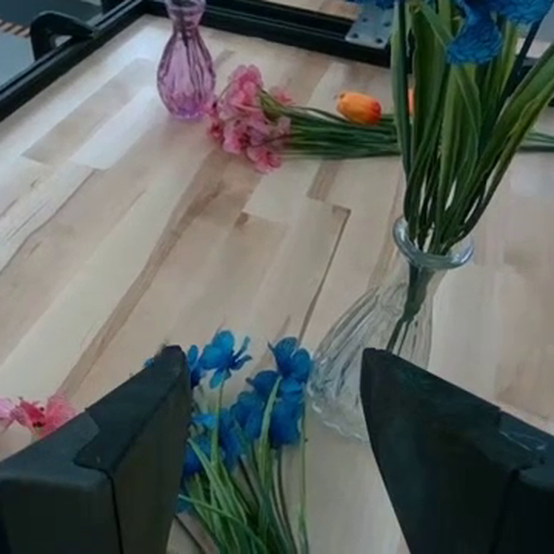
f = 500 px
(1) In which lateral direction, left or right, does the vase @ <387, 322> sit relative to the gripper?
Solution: That's right.
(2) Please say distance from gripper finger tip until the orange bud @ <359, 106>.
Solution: Estimated at 44.9 centimetres.
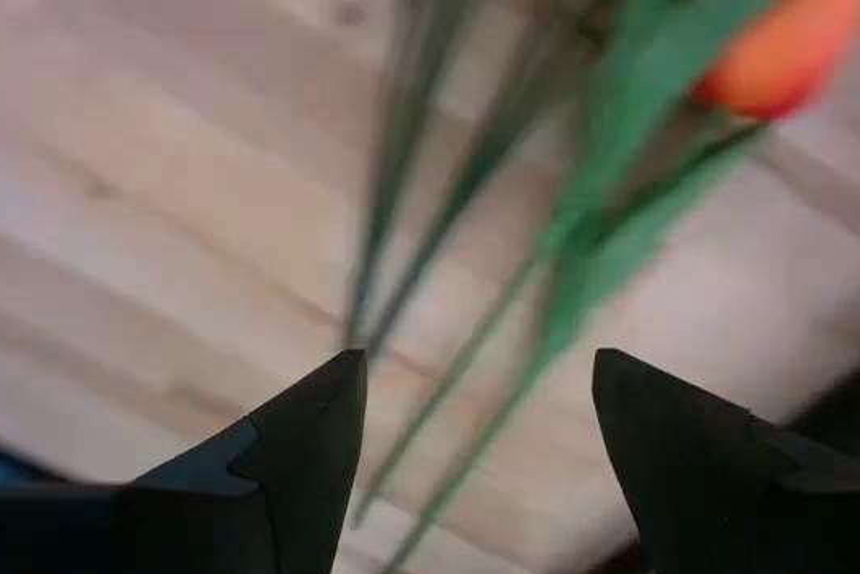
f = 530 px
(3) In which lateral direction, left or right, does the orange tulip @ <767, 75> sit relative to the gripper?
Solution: That's right.
